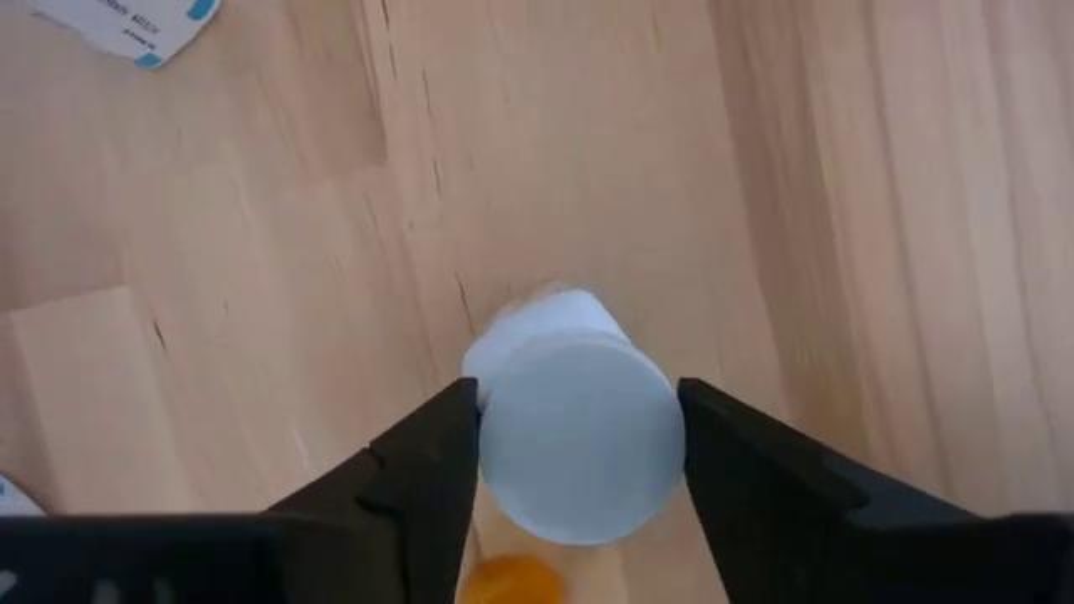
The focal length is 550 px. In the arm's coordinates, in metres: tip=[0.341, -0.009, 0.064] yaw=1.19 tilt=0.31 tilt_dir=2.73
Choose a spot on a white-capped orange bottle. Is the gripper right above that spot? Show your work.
White-capped orange bottle: pixel (578, 438)
Where the gripper would land: (585, 397)
Offset right in the image ~ -0.002 m
Offset up in the image ~ -0.005 m
Image right, in the arm's axes = (cos(yaw), sin(yaw)) = (cos(1.19), sin(1.19)) = (0.372, 0.928)
Image up, in the arm's axes = (-sin(yaw), cos(yaw)) = (-0.928, 0.372)
Move = offset right * image right + offset up * image up = -0.002 * (0.372, 0.928) + (-0.005) * (-0.928, 0.372) = (0.004, -0.004) m
Target = tip + move = (0.341, -0.009) + (0.004, -0.004) = (0.345, -0.013) m
Distance to move = sqrt(0.004**2 + (-0.004)**2) = 0.006 m
Lined up (within 0.02 m)? 0.006 < 0.02, so yes
